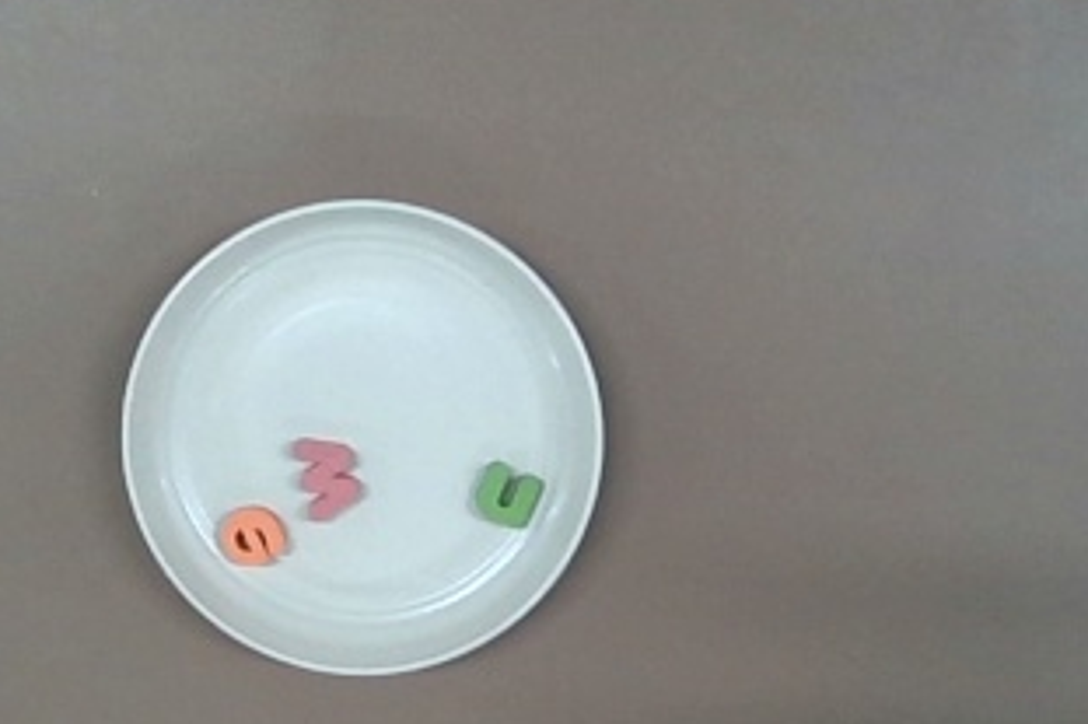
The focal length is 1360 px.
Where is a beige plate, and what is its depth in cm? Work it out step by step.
Position in the image: (365, 281)
Edges: (120, 438), (603, 438)
Apparent span = 603 − 120 = 483 px
True span ≈ 20.0 cm
Distance = focal length × true span / apparent span = 1360 × 20.0 / 483 = 56.3 cm
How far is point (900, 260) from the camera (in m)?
0.573
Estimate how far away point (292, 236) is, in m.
0.555
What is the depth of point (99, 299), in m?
0.575
